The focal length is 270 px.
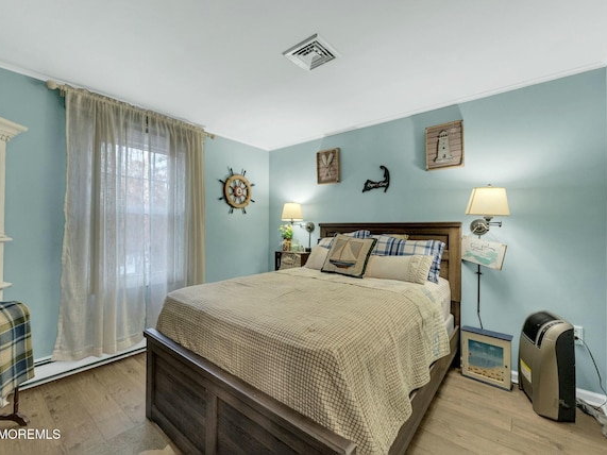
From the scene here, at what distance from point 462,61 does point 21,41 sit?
3.12m

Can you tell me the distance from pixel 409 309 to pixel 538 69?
2.19 meters

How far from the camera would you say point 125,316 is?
2.60 meters

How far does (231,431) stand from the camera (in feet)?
4.08

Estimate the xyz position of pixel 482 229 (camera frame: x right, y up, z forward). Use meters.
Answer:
(1.61, -0.01, 2.53)

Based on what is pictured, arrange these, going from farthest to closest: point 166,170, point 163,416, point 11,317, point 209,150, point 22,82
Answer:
1. point 209,150
2. point 166,170
3. point 22,82
4. point 163,416
5. point 11,317

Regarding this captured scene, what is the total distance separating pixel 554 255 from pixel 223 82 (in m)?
3.11

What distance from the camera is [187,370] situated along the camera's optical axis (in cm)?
147

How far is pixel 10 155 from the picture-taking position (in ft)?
6.74

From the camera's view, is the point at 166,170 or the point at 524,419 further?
the point at 166,170

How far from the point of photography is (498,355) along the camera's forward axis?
7.48ft

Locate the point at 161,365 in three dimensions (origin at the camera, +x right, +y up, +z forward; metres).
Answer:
(-0.90, -0.86, 1.68)

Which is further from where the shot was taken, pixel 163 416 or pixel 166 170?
pixel 166 170

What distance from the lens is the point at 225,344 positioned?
1378 millimetres

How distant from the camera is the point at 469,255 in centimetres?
257

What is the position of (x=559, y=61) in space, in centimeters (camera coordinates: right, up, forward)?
(190, 124, 210)

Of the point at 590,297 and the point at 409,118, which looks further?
the point at 409,118

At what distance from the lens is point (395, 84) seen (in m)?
2.42

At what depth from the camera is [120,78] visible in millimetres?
2239

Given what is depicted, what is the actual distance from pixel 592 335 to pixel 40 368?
4.35 meters

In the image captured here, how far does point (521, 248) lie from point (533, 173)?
2.08ft

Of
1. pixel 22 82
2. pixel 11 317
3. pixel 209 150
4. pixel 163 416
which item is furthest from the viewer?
pixel 209 150

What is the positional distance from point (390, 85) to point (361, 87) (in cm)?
25
